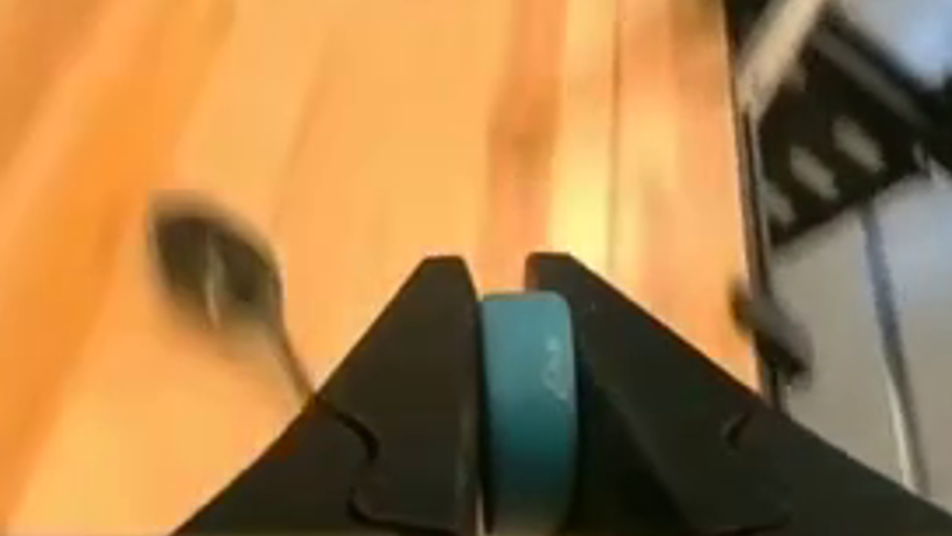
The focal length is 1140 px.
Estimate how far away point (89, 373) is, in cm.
34.6
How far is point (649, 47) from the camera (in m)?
0.692
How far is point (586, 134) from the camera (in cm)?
59.5
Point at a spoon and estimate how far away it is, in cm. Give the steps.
Location: (215, 260)
Edge pixels: (212, 331), (267, 254)
Size in pixels = sqrt((267 - 212)^2 + (331 - 254)^2) = 95 px
Physical size ≈ 3.4 cm
Distance = focal length * physical size / size in pixels = 1140 * 3.4 / 95 = 40.8 cm
